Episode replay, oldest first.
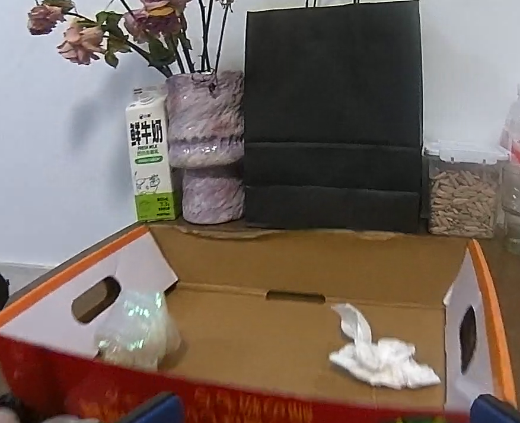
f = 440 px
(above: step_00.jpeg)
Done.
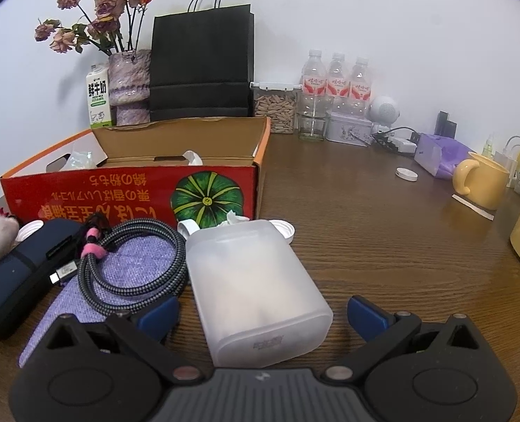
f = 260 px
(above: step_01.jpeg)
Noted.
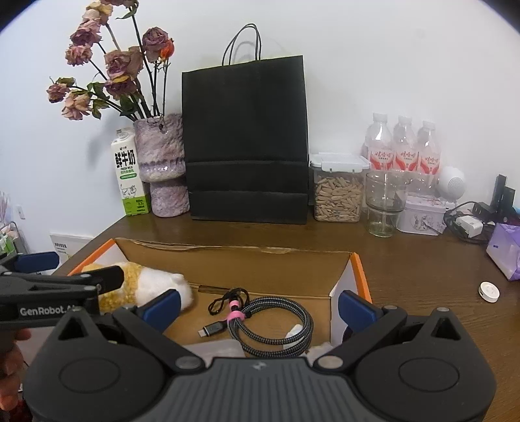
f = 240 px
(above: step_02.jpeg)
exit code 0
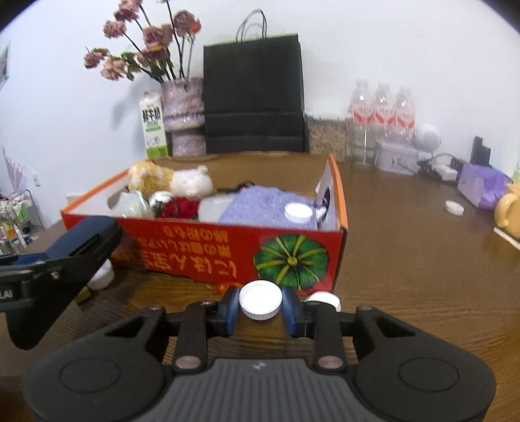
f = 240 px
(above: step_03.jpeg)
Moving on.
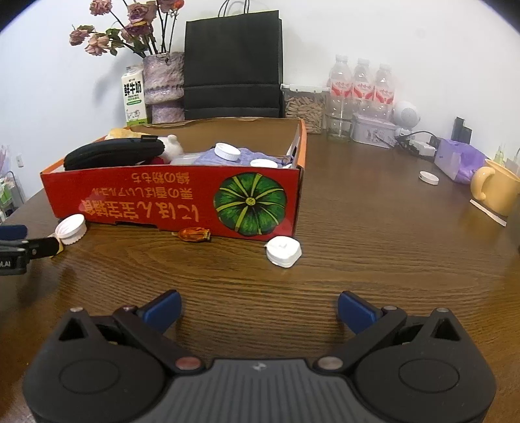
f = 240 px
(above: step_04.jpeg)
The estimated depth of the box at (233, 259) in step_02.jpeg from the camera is 11.3 inches.
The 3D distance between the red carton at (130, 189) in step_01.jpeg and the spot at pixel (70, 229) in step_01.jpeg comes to 2.9 inches.
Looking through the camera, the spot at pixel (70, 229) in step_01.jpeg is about 7.6 inches away.
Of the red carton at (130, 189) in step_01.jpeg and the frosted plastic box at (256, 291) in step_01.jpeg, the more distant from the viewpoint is the red carton.
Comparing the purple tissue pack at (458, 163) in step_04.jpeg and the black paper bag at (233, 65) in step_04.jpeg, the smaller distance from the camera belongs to the purple tissue pack.
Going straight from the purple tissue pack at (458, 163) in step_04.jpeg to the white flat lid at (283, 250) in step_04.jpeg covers 17.7 inches.
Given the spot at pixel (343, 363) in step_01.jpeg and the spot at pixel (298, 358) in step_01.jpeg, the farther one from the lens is the spot at pixel (298, 358) in step_01.jpeg.
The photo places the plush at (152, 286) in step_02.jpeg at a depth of 10.0 inches.
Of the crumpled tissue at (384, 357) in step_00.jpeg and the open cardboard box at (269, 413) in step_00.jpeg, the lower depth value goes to the open cardboard box.
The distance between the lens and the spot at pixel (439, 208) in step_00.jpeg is 22.6 inches.
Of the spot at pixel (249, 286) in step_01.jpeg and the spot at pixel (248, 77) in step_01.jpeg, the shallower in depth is the spot at pixel (249, 286) in step_01.jpeg.
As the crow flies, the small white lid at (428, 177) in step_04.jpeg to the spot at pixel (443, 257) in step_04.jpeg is 9.0 inches.
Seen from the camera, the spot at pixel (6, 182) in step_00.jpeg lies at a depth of 42.1 inches.
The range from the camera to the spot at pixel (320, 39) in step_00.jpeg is 23.0 inches.
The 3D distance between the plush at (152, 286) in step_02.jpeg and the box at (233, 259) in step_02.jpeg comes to 4.0 inches.
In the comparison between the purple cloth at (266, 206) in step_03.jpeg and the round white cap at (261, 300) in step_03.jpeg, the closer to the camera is the round white cap.
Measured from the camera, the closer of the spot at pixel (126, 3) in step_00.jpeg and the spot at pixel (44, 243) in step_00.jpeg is the spot at pixel (126, 3) in step_00.jpeg.
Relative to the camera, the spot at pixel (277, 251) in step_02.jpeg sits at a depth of 10.7 inches.
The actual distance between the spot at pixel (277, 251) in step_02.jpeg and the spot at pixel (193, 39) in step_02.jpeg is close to 22.1 inches.
